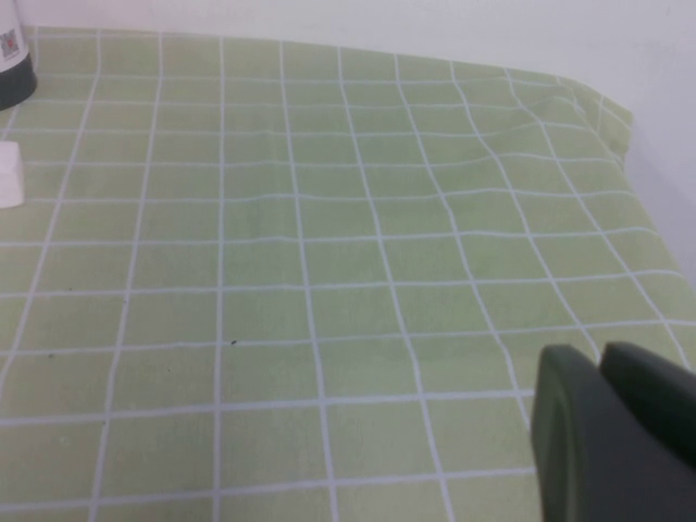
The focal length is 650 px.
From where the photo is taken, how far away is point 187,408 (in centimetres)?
30.6

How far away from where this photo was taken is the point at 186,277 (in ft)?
1.21

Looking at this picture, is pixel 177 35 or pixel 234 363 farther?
pixel 177 35

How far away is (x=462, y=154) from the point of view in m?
0.49

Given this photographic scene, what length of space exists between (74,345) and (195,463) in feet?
0.30

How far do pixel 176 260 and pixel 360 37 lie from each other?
0.28m

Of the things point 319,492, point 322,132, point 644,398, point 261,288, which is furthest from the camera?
point 322,132

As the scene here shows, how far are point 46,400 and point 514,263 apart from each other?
0.27 m

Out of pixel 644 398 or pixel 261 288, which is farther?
pixel 261 288

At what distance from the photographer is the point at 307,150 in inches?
18.60

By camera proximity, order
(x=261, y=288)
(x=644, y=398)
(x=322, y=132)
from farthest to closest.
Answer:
1. (x=322, y=132)
2. (x=261, y=288)
3. (x=644, y=398)

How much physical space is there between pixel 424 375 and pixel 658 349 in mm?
138

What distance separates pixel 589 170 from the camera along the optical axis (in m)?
0.49

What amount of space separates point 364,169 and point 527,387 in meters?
0.20

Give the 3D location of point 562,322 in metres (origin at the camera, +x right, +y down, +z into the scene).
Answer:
(0.127, 0.031, 0.373)

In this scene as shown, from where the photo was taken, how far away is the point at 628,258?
42.0cm

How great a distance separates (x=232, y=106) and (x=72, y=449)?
301 millimetres

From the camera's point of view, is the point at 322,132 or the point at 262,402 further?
the point at 322,132

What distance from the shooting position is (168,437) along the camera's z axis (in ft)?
0.96

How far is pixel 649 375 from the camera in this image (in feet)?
0.33

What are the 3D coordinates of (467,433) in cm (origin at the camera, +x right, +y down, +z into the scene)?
(6.1, 7.9, 31.2)

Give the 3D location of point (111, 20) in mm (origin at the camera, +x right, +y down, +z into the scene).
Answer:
(-188, -206, 546)

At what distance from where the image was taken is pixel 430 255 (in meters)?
0.40
